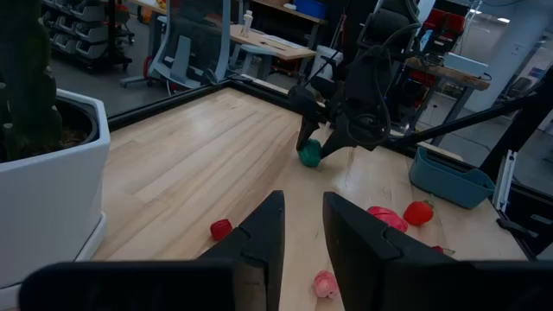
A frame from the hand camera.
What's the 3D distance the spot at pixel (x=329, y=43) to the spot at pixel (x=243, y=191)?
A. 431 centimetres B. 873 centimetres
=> A
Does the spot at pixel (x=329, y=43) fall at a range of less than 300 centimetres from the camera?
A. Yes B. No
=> B
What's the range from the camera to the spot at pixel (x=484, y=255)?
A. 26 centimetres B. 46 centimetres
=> B
